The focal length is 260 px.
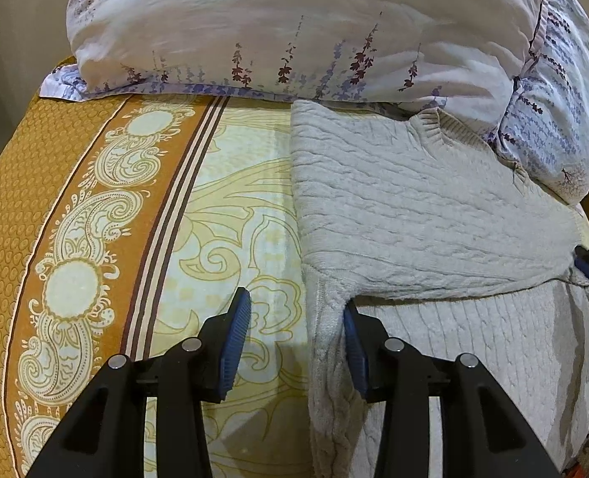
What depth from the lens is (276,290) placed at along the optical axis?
0.425 ft

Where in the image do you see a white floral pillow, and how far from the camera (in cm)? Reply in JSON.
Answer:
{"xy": [294, 31], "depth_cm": 14.2}

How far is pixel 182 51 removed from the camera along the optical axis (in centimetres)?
14.8

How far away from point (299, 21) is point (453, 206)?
0.175 metres

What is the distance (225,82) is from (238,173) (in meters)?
0.099

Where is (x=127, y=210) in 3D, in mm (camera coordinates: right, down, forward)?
(-103, -17, 135)

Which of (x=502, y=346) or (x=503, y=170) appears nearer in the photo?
(x=502, y=346)

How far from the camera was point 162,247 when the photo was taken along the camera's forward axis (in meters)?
0.129

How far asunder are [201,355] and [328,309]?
2.23 inches

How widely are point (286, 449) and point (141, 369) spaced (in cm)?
7.5

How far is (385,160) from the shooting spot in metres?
0.175

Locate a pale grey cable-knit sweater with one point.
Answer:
(419, 211)

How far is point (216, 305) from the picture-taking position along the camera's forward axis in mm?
120

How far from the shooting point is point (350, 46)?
157 millimetres

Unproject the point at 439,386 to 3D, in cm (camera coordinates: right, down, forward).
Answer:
(4.6, 4.7, 6.2)

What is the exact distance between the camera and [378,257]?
12.6cm

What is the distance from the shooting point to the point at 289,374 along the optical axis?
0.109 meters

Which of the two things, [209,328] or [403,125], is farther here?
[403,125]

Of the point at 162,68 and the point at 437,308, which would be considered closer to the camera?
the point at 437,308
